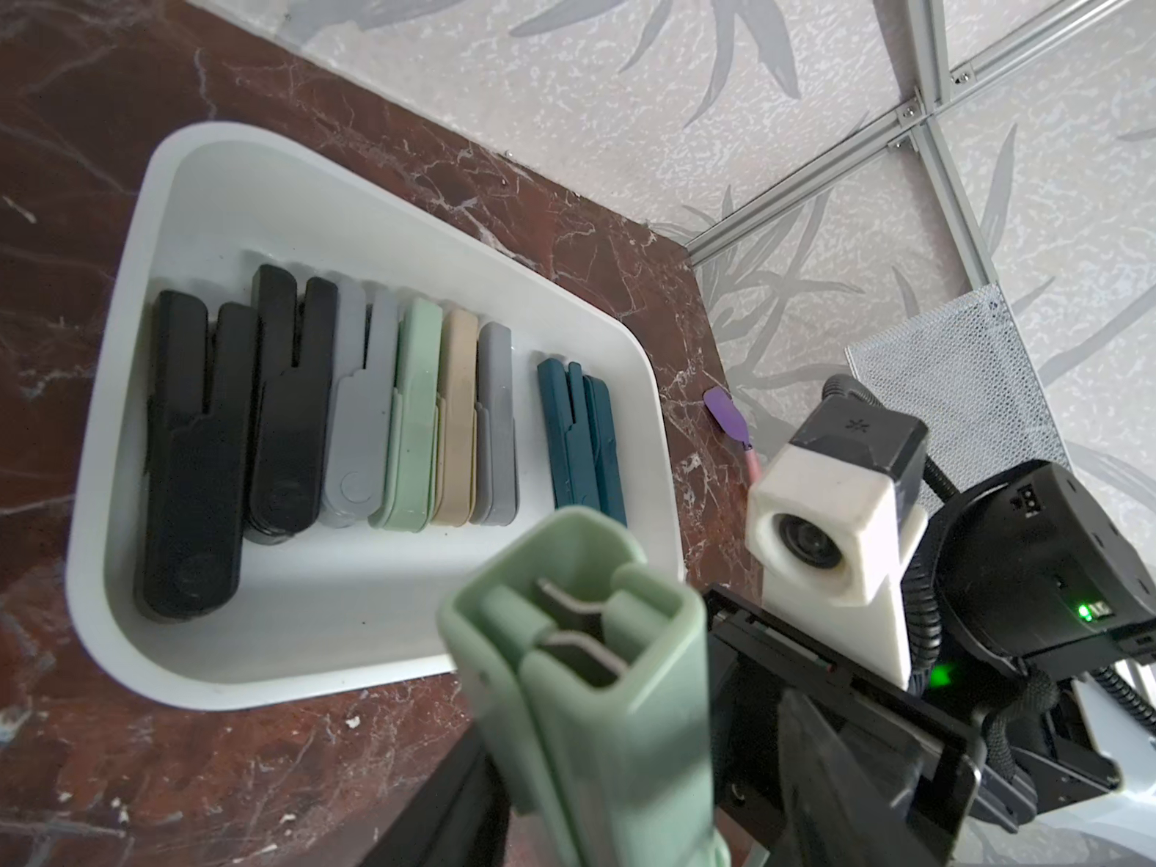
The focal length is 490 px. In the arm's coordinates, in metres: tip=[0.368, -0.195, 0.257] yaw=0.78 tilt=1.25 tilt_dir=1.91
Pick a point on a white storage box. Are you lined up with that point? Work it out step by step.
White storage box: pixel (323, 625)
Where the gripper would land if lowered straight down: (225, 746)
Offset right in the picture ~ 0.024 m
Offset up in the picture ~ 0.054 m
Picture right, in the arm's axes = (cos(yaw), sin(yaw)) = (cos(0.78), sin(0.78)) = (0.711, 0.703)
Picture up, in the arm's axes = (-sin(yaw), cos(yaw)) = (-0.703, 0.711)
Move = offset right * picture right + offset up * picture up = 0.024 * (0.711, 0.703) + 0.054 * (-0.703, 0.711) = (-0.021, 0.055) m
Target = tip + move = (0.368, -0.195) + (-0.021, 0.055) = (0.347, -0.140) m
Length of the move = sqrt((-0.021)**2 + 0.055**2) = 0.059 m
Lined up (within 0.02 m)? 0.059 >= 0.02, so no
